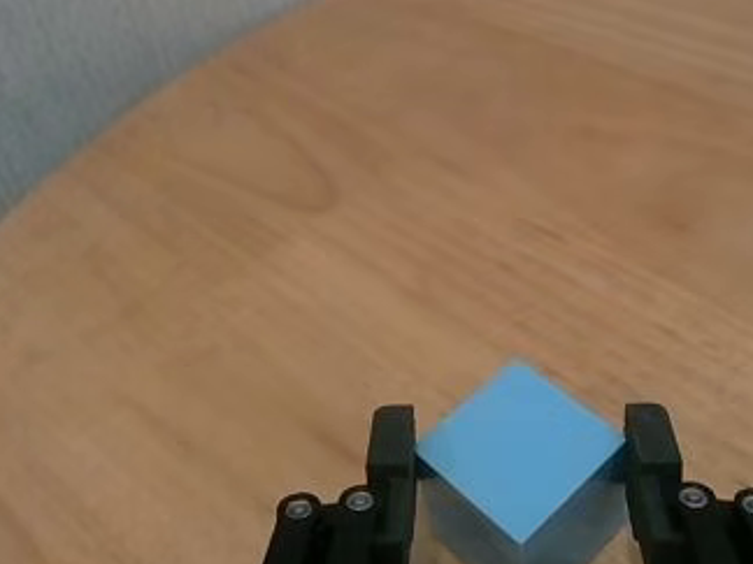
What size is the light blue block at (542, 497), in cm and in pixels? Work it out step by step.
Physical size ≈ 3.9 cm
Edge pixels: (456, 411), (596, 551)
Size in pixels = √((596 - 456)² + (551 - 411)²) = 198 px
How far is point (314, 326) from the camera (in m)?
0.25
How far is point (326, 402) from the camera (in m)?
0.23
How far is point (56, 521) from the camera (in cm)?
21.0
